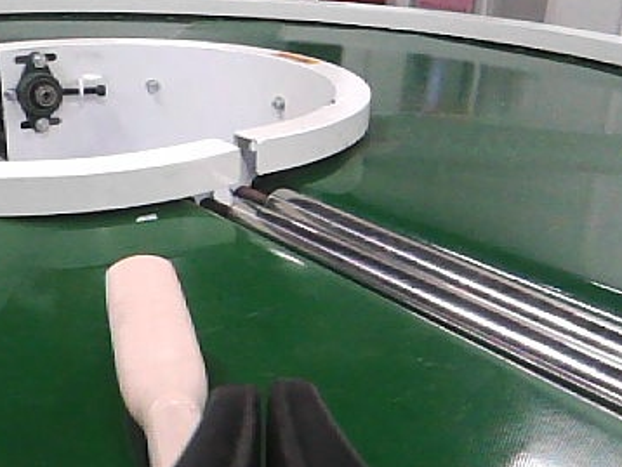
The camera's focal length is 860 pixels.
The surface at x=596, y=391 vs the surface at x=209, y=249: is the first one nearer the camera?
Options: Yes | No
Yes
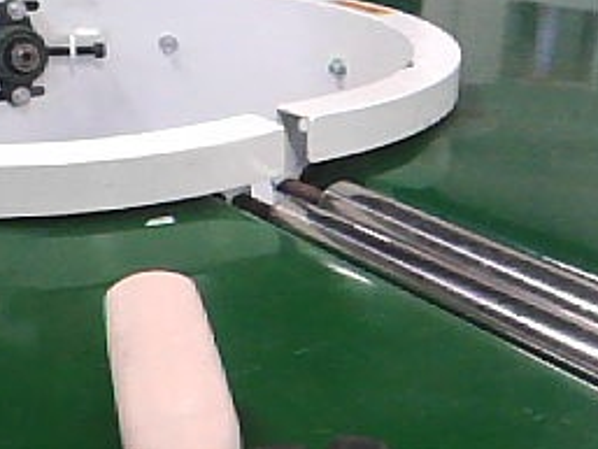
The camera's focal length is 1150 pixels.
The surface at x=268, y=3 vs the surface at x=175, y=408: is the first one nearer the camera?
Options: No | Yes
No
